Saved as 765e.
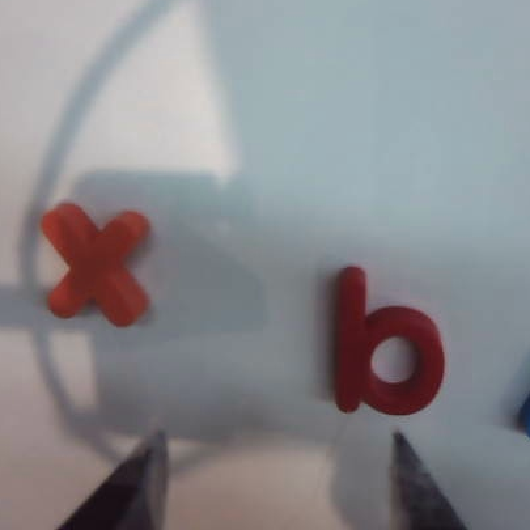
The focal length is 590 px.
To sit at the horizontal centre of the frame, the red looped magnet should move left.
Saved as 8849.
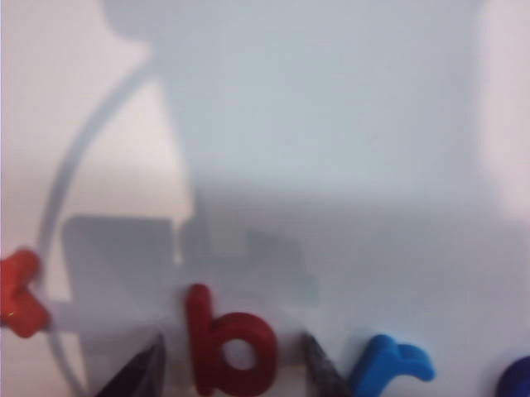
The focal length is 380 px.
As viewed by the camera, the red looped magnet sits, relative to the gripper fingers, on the left.
